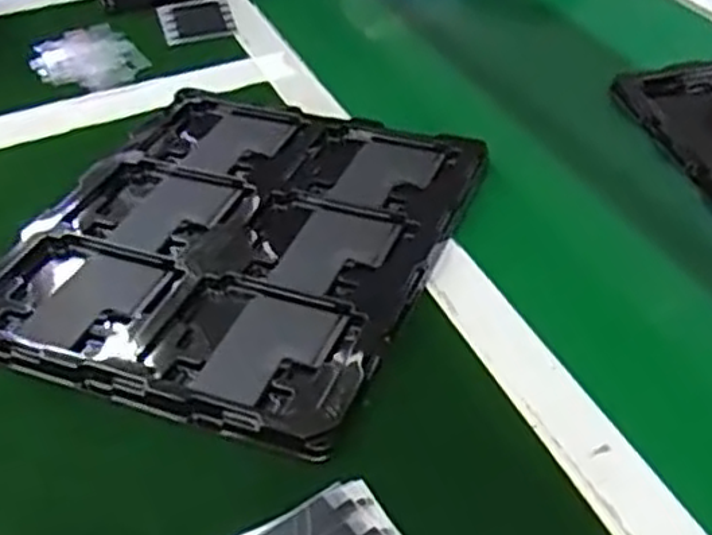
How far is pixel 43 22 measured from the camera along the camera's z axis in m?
0.933

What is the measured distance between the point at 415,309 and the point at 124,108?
0.390 m

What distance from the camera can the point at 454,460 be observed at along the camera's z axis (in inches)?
20.61

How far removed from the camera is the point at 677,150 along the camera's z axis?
71.6 centimetres

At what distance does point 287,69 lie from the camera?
842 millimetres

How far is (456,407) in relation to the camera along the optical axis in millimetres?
522

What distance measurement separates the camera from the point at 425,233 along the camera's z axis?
624mm

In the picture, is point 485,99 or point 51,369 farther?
point 485,99

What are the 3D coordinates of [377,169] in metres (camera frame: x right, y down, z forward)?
(0.017, -0.077, 0.689)

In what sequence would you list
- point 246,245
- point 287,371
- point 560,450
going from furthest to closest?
1. point 246,245
2. point 287,371
3. point 560,450

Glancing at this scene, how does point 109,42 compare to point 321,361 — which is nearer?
point 321,361

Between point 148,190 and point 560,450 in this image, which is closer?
point 560,450

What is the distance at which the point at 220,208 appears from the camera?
66.2cm

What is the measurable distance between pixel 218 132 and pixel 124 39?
0.201 metres

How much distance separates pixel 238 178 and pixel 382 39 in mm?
469

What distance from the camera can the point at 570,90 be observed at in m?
1.272

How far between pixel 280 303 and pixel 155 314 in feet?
0.269

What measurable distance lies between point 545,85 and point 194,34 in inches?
21.37

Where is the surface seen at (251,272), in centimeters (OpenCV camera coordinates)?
(-7.2, 0.4, 60.6)

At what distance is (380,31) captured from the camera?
1.082 meters

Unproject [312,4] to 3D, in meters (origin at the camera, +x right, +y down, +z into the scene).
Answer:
(-0.050, -0.306, 1.027)

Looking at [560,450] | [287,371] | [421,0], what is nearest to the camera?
[560,450]

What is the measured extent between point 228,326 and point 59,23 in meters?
0.519
